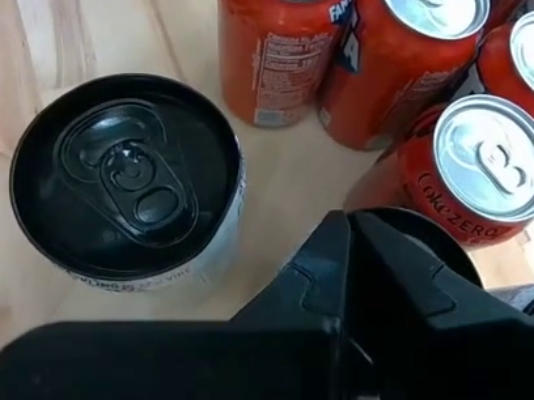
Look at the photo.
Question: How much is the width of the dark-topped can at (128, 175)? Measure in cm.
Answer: approximately 5.6 centimetres

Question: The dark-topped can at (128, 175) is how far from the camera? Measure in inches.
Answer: approximately 4.2 inches

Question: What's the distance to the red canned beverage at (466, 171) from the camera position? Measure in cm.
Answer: approximately 16.4 centimetres

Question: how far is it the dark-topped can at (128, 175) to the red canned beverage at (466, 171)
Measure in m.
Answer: approximately 0.120 metres

